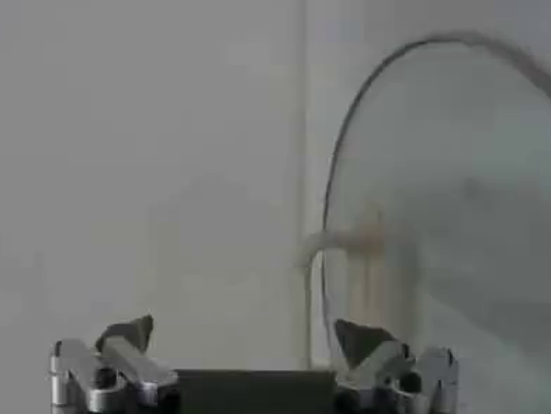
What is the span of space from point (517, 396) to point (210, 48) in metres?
0.38

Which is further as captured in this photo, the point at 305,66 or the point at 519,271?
the point at 305,66

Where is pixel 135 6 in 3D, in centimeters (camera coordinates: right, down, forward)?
(-13.3, -19.1, 42.9)

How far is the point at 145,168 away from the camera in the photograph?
46.2 cm

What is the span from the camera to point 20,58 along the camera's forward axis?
0.42 meters

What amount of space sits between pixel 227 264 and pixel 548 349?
1.138 ft

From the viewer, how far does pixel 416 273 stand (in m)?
0.28

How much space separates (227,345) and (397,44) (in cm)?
36.6

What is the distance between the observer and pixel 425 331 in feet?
0.91

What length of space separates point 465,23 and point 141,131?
1.045 ft

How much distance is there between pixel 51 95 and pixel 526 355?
427 millimetres

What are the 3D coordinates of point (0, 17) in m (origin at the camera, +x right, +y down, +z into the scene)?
(-0.256, -0.177, 0.404)

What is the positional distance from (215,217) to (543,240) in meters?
0.34

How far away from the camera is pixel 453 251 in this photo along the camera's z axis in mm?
248

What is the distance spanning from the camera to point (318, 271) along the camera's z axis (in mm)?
477

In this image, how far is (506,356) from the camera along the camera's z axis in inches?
8.49

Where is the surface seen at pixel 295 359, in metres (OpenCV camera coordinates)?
(0.022, 0.176, 0.540)

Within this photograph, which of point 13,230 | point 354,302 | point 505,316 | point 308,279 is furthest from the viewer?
point 308,279

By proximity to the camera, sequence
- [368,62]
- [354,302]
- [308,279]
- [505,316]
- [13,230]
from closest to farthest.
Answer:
[505,316]
[368,62]
[354,302]
[13,230]
[308,279]

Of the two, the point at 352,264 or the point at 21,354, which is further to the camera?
the point at 21,354

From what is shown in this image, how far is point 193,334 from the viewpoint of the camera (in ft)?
1.67

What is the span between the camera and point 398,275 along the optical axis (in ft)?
1.00

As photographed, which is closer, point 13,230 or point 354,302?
point 354,302
